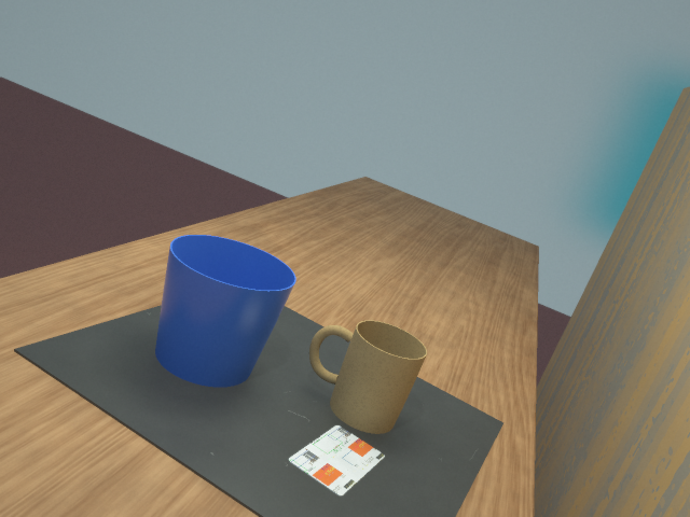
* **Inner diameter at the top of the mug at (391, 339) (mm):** 70
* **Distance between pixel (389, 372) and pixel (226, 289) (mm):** 167
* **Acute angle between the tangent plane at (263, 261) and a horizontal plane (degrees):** 84
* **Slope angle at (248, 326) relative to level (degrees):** 83
